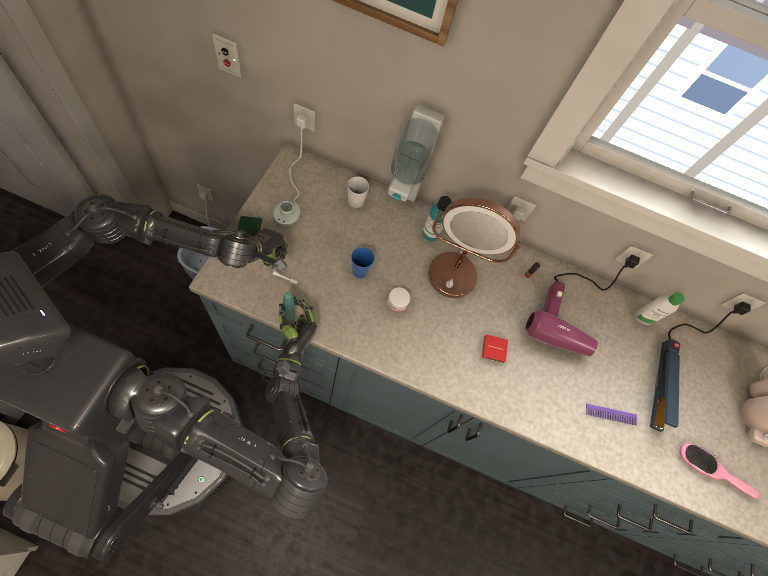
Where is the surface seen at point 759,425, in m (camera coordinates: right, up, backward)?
(1.066, -0.390, -1.377)

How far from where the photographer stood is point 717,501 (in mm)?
1313

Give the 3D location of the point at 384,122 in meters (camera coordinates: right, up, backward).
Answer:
(0.001, 0.465, -1.362)

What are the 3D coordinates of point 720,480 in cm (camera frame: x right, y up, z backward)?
(92.8, -53.1, -133.8)

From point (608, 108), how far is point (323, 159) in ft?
2.812

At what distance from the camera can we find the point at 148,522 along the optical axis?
1.844 meters

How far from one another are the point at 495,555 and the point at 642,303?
1178 millimetres

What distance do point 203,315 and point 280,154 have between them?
3.173ft

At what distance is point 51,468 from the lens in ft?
3.785

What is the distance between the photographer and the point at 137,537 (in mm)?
1819

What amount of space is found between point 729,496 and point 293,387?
1.216 m

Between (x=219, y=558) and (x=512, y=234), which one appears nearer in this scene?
(x=512, y=234)

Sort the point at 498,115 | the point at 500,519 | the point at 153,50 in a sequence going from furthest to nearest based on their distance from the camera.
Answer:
the point at 500,519 > the point at 153,50 > the point at 498,115

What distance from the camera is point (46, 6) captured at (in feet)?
4.345

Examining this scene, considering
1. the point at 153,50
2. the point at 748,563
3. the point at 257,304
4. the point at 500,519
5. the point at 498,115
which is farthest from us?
the point at 500,519

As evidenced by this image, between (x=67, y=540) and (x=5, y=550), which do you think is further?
(x=5, y=550)

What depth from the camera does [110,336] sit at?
6.911ft

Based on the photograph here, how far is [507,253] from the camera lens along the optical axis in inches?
60.84

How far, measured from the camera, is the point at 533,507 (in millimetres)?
2063

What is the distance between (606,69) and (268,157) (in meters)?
1.137

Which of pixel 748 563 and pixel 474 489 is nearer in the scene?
pixel 748 563

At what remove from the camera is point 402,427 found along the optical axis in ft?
6.179

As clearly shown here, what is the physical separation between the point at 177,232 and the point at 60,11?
33.94 inches
